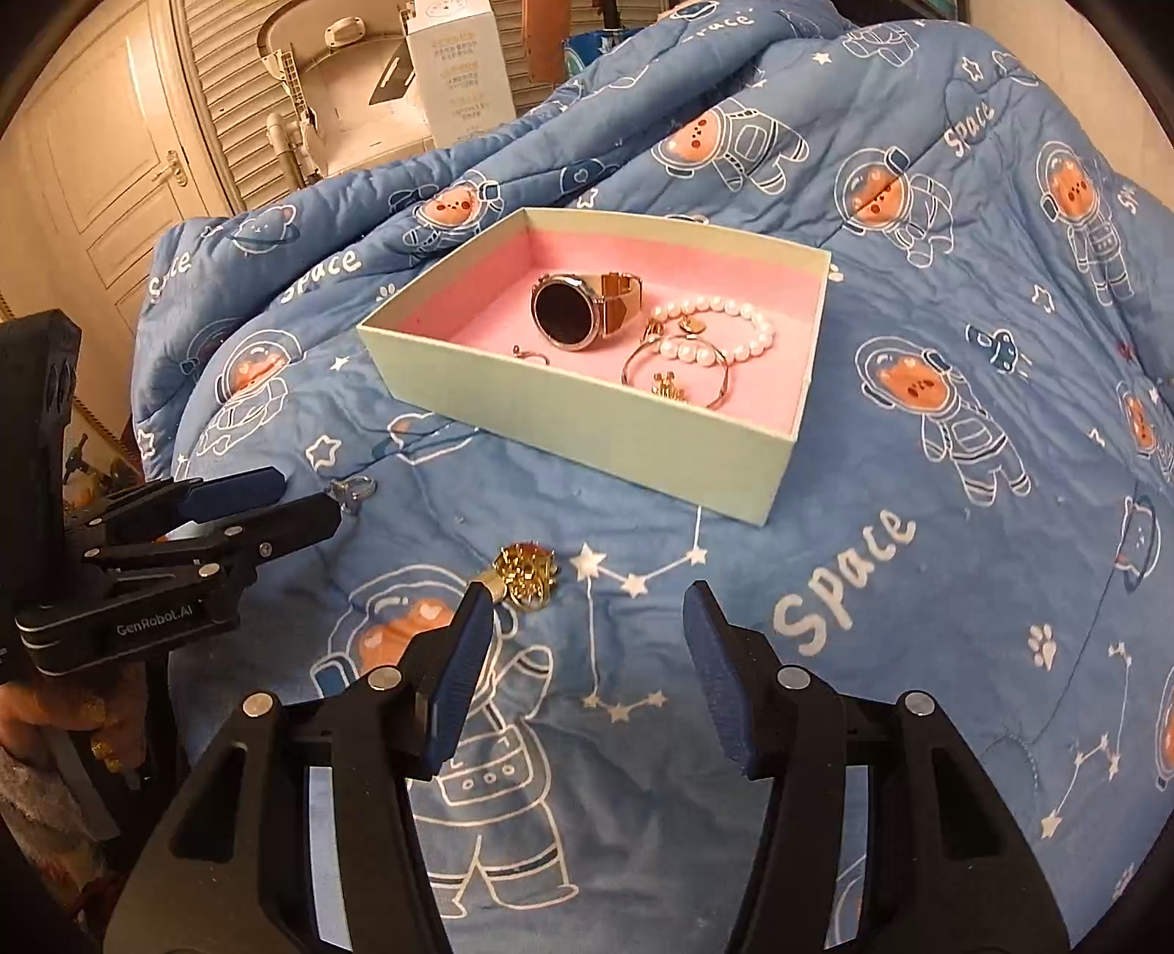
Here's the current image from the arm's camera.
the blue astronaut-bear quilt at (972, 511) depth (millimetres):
143
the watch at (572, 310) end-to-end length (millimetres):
58
